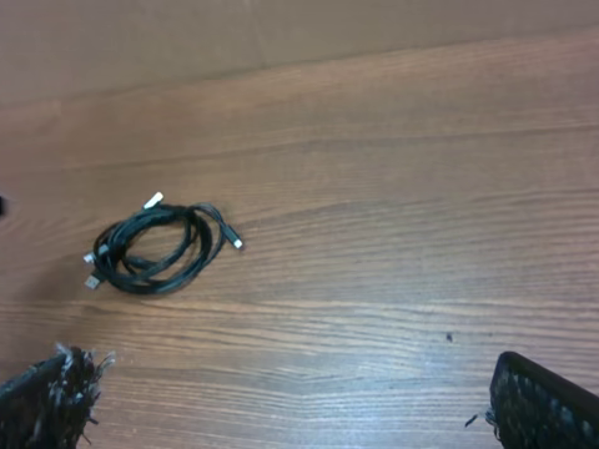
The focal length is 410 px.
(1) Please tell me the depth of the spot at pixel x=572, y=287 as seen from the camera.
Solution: 37.8 cm
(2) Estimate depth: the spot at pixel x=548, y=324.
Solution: 36.7 cm
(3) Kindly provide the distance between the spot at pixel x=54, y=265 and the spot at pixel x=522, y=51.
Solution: 67.8 cm
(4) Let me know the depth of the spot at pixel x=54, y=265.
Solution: 52.4 cm
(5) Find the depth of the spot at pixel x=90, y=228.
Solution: 54.2 cm
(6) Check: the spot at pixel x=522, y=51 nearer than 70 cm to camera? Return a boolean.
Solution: true
